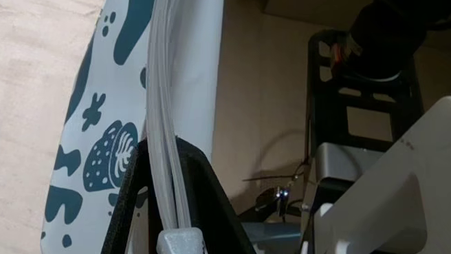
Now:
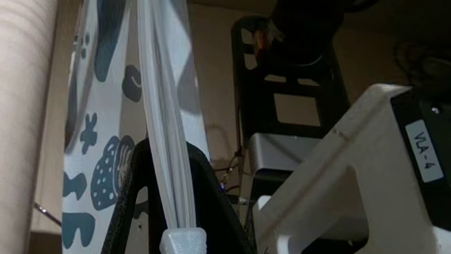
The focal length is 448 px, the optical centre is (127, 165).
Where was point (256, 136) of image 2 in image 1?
[324, 146]
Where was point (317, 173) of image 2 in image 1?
[382, 180]
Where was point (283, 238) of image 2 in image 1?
[342, 244]
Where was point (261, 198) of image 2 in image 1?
[323, 205]
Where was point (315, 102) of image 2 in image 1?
[389, 118]
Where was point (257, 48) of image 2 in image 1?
[333, 61]
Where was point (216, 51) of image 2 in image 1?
[291, 65]
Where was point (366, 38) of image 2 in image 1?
out of view
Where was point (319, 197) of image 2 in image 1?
[381, 204]
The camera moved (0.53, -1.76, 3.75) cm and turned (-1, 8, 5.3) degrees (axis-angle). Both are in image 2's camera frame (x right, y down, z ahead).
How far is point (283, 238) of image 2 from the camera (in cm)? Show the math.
Match in image 1: (342, 244)
Lens distortion: small
With the camera's turn undone = (342, 244) rotated by (1, -8, -5.3) degrees = (275, 216)
Parallax in y = 216 - 238 = -22 px
Pixels from centre = 216 - 165 = 51 px
Depth = (focal length * move down - pixels from centre * move ahead) / parallax = (448 * (-1.76) - 51 * 3.75) / (-22) = (-788.48 - 191.25) / (-22) = -979.73 / (-22) = 44.5 cm
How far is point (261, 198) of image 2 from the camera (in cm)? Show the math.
Match in image 1: (323, 205)
Lens distortion: small
With the camera's turn undone = (323, 205) rotated by (1, -8, -5.3) degrees = (255, 181)
Parallax in y = 181 - 198 = -17 px
Pixels from centre = 181 - 165 = 16 px
Depth = (focal length * move down - pixels from centre * move ahead) / parallax = (448 * (-1.76) - 16 * 3.75) / (-17) = (-788.48 - 60) / (-17) = -848.48 / (-17) = 49.9 cm
